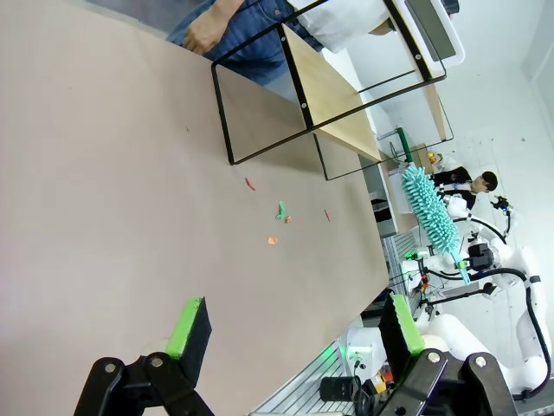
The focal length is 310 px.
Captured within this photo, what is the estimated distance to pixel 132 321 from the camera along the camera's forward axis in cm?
29.7

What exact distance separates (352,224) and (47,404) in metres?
0.869

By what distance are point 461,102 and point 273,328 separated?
3.495m

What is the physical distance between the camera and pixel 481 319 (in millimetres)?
2953

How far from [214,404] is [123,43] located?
51.0cm

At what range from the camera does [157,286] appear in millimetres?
338

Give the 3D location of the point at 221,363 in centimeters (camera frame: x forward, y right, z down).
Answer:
(38.2, -7.5, 20.1)

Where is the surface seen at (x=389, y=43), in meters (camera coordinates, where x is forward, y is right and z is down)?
(2.415, 1.007, -1.515)

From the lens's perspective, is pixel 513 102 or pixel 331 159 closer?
pixel 331 159

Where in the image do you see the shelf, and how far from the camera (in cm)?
(333, 91), 55.9 cm

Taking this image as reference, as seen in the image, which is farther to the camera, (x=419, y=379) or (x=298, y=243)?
(x=298, y=243)

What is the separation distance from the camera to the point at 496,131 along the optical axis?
2.758m

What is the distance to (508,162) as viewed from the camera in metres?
2.719

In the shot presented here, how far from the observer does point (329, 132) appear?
0.475m

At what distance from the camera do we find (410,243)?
8.317ft

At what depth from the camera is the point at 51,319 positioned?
8.83 inches

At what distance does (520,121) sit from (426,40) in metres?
3.344

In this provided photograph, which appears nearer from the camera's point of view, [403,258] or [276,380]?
[276,380]
